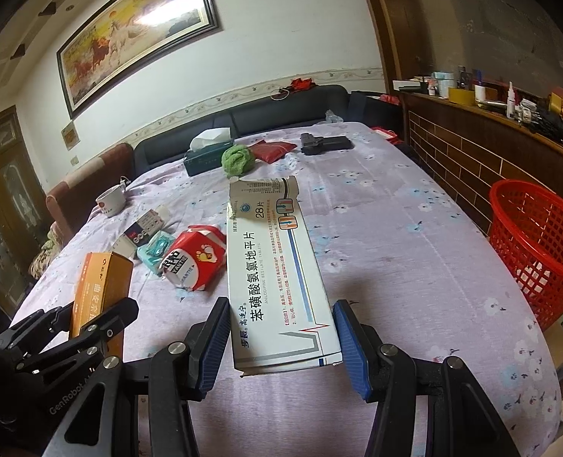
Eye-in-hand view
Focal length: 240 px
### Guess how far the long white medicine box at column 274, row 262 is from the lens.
Around 5.0 in.

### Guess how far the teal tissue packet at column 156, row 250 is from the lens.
Around 11.6 in.

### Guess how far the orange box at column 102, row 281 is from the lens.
Around 4.9 in.

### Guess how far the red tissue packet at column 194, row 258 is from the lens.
Around 9.3 in.

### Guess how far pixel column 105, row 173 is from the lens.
Around 58.6 in.

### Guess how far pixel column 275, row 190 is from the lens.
Around 6.0 in.

